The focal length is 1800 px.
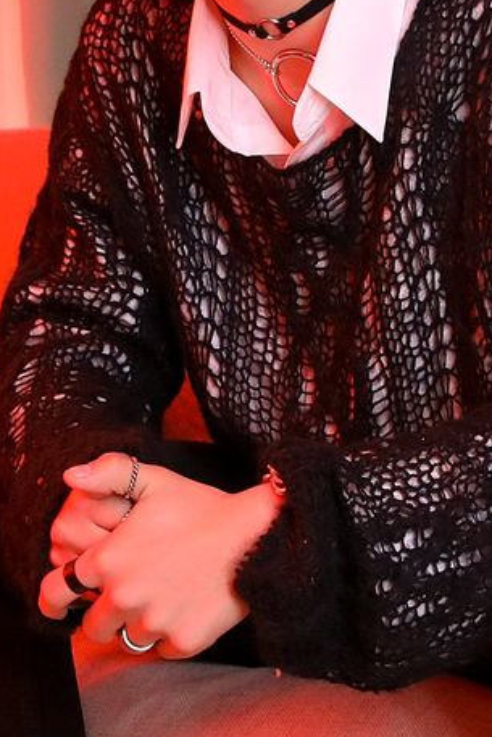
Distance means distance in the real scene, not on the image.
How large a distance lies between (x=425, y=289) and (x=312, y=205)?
4.3 inches

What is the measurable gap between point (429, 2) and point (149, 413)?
404 millimetres

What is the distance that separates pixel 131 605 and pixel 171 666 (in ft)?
1.02

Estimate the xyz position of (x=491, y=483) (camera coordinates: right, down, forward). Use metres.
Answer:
(0.15, 0.07, 1.11)

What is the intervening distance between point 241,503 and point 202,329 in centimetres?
30

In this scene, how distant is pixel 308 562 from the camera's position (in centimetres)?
110

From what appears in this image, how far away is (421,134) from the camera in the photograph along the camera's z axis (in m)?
1.29

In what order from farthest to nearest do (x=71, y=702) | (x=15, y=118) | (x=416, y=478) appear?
(x=15, y=118)
(x=71, y=702)
(x=416, y=478)

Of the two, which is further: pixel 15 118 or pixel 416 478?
pixel 15 118

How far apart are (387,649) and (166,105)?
0.54 meters

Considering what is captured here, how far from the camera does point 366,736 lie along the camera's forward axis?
1.27 m

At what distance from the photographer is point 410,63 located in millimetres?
1296

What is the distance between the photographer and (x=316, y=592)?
3.64ft

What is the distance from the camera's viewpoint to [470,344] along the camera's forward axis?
128 cm

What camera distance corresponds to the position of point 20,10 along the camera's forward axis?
2708 millimetres

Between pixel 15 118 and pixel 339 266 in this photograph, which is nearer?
pixel 339 266

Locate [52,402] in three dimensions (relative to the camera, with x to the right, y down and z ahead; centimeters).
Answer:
(-14, 3, 134)

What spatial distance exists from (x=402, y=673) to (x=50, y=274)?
50cm

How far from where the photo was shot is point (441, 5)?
130 cm

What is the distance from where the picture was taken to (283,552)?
3.65 ft

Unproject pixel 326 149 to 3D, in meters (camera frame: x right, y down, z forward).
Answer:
(0.06, -0.16, 1.32)

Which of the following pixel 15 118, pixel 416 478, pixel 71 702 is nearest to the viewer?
pixel 416 478

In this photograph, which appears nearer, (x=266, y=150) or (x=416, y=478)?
(x=416, y=478)
